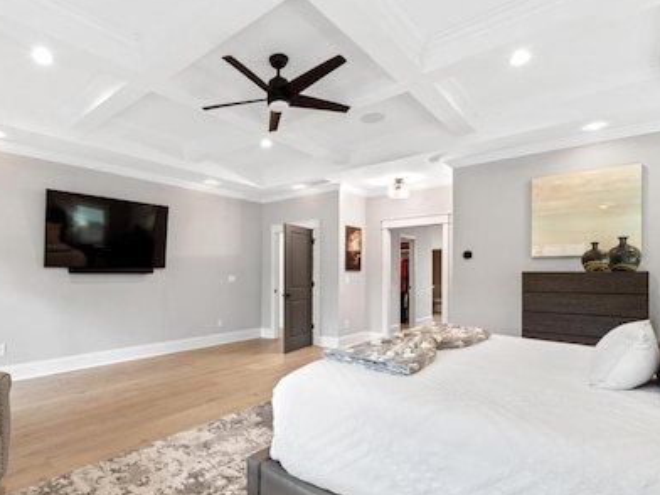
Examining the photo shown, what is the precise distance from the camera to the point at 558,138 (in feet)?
14.3

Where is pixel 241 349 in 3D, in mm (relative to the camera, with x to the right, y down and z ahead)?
(-1414, 1576, 5738)

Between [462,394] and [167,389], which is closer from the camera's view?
[462,394]

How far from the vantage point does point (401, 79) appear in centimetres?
312

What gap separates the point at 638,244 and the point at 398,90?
8.95 feet

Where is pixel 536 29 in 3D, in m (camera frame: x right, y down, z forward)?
(1.17, -1.28, 2.60)

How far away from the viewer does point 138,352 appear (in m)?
4.91

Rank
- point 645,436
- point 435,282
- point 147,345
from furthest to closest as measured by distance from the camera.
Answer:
point 435,282, point 147,345, point 645,436

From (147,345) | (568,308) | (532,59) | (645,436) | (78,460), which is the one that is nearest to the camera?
(645,436)

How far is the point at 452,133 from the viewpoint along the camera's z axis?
4.41 metres

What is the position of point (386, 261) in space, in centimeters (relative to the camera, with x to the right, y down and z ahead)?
(84, 27, 673)

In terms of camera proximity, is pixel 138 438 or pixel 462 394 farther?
pixel 138 438

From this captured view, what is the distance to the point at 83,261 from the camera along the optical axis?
4.28m

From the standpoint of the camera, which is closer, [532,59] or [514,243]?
[532,59]

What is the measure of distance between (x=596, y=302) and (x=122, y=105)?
4659mm

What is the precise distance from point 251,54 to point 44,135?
2.44 metres

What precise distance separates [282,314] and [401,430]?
5049mm

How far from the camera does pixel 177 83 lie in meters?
3.11

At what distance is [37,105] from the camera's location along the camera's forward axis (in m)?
3.35

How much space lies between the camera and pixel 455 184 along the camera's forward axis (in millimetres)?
5132

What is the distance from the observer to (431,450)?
130 centimetres

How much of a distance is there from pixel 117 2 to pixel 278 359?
428cm

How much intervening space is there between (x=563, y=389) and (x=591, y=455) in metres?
0.50
